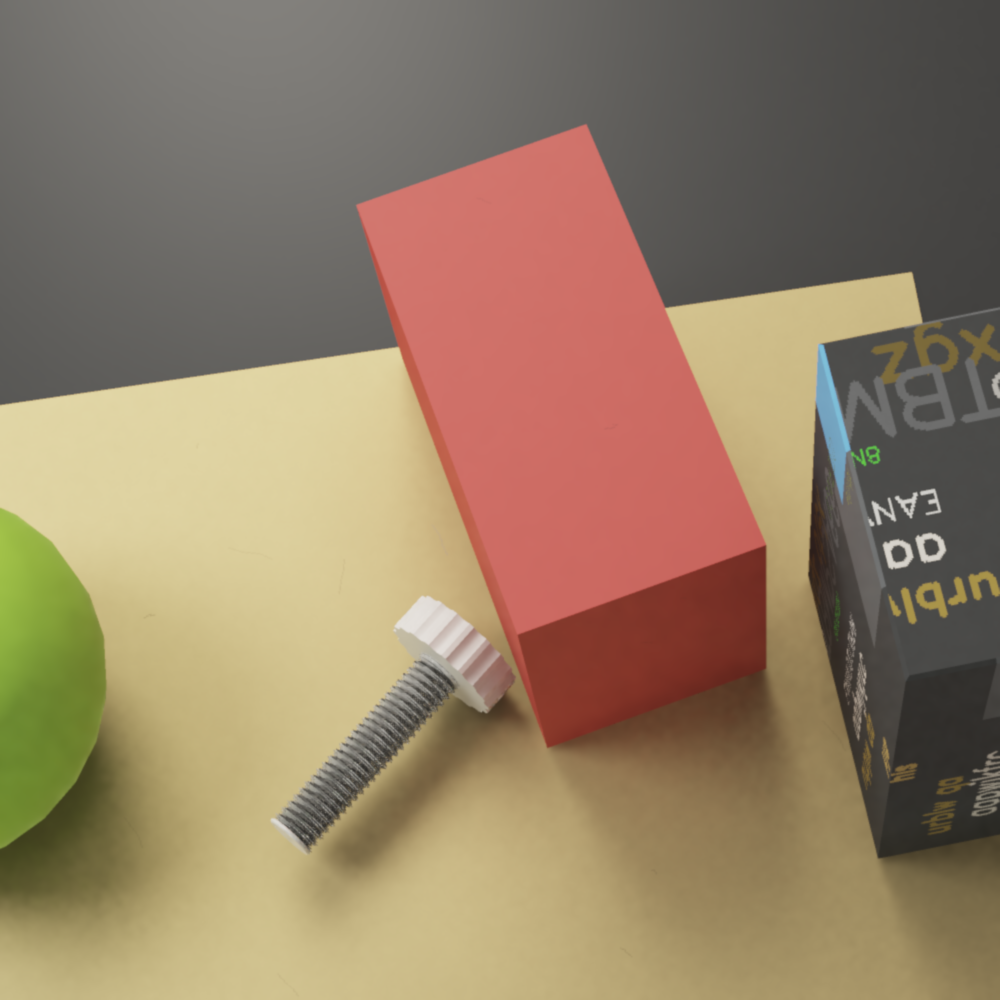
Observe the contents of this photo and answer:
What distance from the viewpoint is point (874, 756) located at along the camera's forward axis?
1.678ft

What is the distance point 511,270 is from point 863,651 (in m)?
0.112

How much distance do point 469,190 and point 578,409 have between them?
0.059 metres

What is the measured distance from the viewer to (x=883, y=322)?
599 mm

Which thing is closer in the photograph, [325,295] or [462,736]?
[462,736]

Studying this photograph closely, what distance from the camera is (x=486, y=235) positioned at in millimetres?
534

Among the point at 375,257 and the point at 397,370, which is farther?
the point at 397,370

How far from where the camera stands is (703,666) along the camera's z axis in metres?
0.551

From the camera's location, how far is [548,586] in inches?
19.67

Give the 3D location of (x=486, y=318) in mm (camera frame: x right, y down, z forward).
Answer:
(-3, -39, 525)

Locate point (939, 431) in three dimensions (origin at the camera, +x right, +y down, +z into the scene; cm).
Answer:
(8.1, -1.3, 45.6)

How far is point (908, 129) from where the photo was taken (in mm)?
621

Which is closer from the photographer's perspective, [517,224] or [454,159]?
[517,224]

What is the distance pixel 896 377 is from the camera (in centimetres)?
46.1

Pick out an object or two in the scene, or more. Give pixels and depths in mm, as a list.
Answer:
- bolt (400, 714): 551 mm

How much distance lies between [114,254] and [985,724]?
0.886 feet

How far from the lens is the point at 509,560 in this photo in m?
0.503

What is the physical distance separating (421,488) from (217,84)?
0.429ft
